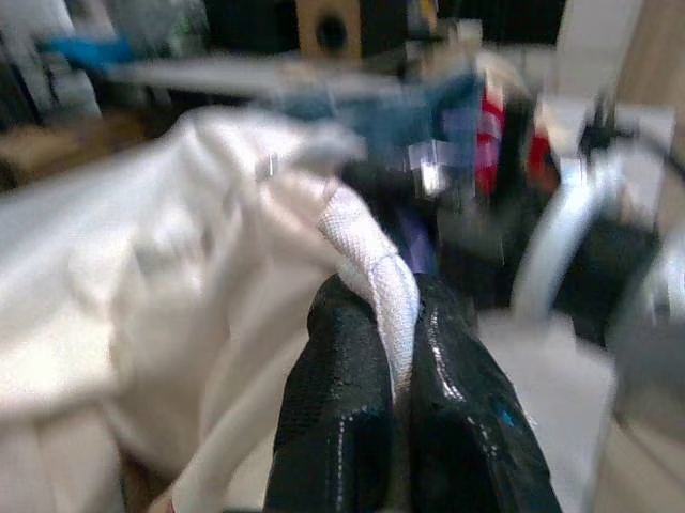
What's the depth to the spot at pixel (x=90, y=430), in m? Roughly 0.210 m from the viewpoint.
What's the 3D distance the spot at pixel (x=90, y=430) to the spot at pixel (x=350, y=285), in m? approx 0.197 m
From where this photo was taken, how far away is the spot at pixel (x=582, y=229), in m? 0.148 m, roughly.
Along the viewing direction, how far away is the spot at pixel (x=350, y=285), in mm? 77 mm, roughly.
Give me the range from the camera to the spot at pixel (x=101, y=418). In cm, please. 21.3 cm or so.
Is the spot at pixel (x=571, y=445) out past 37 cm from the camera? Nope.
